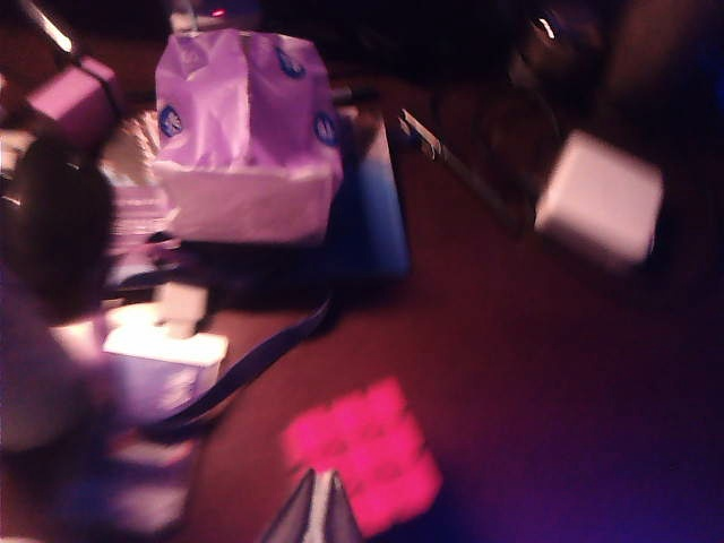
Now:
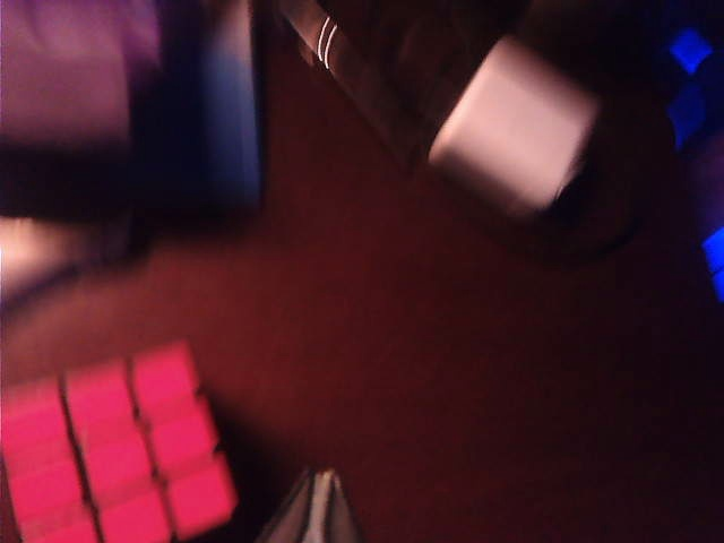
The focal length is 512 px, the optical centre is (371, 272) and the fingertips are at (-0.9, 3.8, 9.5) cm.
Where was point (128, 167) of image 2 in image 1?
[320, 258]
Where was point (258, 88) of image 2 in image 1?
[397, 183]
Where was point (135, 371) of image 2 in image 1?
[365, 393]
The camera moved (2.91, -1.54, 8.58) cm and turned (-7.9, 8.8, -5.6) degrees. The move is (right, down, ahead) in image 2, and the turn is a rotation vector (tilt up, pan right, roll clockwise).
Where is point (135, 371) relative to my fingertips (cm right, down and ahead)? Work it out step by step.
In image 1: (365, 393)
Lens distortion: small
With the camera's turn undone = (365, 393) rotated by (7.9, -8.8, 5.6) degrees = (278, 317)
Shift in x = 278 - 135 = 143 px
Pixels from centre = 278 - 371 = -93 px
Depth = (focal length * move right - pixels from centre * move ahead) / shift = (512 * 2.91 - (-93) * 8.58) / 143 = (1489.92 - (-797.94)) / 143 = 2287.86 / 143 = 16.0 cm
Right of the camera = (x - centre x) * depth / focal length = (135 - 371) * 16.0 / 512 = -7.4 cm
Down from the camera = (y - centre y) * depth / focal length = (371 - 272) * 16.0 / 512 = 3.1 cm
Offset = (right, down, depth) - fingertips = (-7.4, 3.1, 16.0) - (-0.9, 3.8, 9.5) = (-6.5, -0.7, 6.5) cm
Between the fingers? no
